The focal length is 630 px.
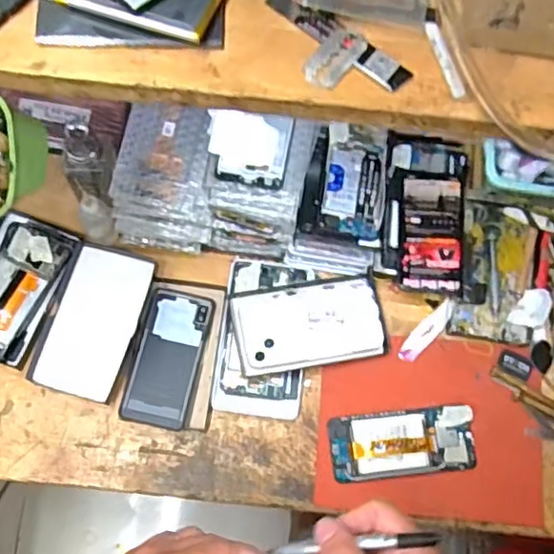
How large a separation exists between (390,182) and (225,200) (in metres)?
0.203

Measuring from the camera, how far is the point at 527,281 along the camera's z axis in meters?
0.767

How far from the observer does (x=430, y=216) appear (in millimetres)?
743

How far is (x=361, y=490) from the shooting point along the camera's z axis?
26.59 inches

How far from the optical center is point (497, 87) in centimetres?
39.1

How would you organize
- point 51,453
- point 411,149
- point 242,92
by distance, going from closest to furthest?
1. point 242,92
2. point 51,453
3. point 411,149

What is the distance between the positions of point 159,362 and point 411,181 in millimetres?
356

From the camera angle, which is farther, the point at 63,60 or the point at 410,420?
the point at 410,420

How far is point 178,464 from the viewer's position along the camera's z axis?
67.7 centimetres

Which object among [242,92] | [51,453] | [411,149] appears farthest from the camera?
[411,149]

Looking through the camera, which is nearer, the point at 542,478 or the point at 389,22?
the point at 389,22

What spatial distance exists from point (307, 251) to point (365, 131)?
0.154 metres

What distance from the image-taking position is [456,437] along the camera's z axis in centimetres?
69.5

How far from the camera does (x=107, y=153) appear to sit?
0.708 metres

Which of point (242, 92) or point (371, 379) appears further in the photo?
point (371, 379)

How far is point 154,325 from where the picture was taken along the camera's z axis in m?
0.722

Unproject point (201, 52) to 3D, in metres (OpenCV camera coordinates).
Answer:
(-0.045, -0.130, 0.389)

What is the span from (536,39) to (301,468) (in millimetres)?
476

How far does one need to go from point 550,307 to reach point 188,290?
1.375 feet

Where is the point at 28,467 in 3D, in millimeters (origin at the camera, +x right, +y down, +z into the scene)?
(-276, 211, 665)

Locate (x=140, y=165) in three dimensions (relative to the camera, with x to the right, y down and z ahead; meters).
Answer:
(-0.140, -0.112, 0.659)

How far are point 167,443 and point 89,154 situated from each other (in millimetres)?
327

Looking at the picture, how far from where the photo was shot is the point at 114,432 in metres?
0.686
